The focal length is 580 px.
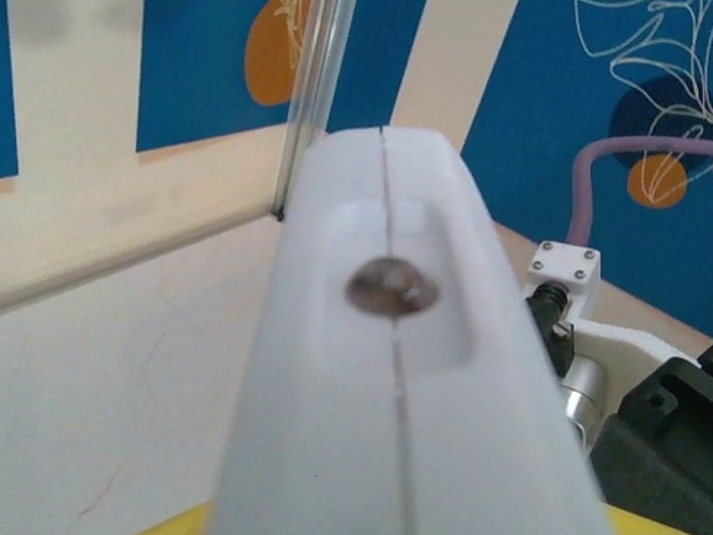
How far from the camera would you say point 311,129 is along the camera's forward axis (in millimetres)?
834

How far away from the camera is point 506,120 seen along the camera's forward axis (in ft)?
2.260

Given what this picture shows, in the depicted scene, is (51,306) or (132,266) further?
(132,266)

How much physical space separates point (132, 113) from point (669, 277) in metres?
0.613

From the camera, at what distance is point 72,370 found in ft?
1.759

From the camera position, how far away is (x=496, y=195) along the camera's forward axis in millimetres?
725

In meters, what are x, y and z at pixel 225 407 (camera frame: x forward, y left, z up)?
(0.542, 0.121, -0.130)

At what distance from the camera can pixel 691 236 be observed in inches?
23.91

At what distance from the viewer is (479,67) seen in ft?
2.252

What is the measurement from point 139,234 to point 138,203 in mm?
42

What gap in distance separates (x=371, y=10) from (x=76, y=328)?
51.6 centimetres

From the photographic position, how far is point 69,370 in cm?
53.5

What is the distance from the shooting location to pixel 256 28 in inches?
27.22

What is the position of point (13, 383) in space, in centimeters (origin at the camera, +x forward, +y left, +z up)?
(50.9, 29.4, -10.0)

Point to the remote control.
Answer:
[401,437]

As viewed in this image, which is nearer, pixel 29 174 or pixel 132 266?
pixel 29 174

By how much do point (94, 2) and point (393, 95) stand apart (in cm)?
37.2

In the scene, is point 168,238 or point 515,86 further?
point 168,238
